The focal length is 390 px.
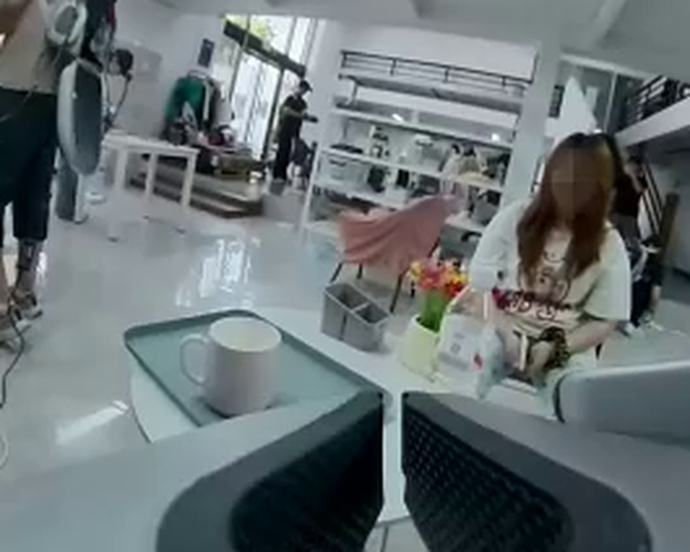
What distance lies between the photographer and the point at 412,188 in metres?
3.818

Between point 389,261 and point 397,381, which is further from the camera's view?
point 389,261

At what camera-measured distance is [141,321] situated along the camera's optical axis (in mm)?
1935

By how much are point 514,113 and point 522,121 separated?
0.217m

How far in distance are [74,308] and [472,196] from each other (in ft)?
10.784

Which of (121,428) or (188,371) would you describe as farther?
(121,428)

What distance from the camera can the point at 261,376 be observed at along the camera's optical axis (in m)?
0.441

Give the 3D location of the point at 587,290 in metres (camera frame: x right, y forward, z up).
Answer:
(0.728, 1.075, -0.064)

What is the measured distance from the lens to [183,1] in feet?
13.580

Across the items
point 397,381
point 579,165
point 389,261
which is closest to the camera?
point 397,381

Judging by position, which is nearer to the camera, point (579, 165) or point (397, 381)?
point (397, 381)

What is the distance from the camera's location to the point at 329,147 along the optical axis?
146.49 inches

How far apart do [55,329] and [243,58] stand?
442.2 centimetres

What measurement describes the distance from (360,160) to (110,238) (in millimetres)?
2262

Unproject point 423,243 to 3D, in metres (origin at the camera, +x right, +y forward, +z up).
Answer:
(0.505, 2.521, 0.206)

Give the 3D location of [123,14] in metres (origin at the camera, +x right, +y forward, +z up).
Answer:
(-2.744, 3.786, 2.980)

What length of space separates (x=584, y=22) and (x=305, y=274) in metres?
3.537

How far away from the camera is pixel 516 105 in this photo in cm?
336.4

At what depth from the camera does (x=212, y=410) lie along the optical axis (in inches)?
17.60

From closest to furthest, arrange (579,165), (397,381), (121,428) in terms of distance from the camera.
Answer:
(397,381), (579,165), (121,428)

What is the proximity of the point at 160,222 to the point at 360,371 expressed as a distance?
3361 mm

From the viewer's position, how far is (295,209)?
4.554 metres

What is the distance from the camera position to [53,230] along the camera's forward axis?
2644 millimetres
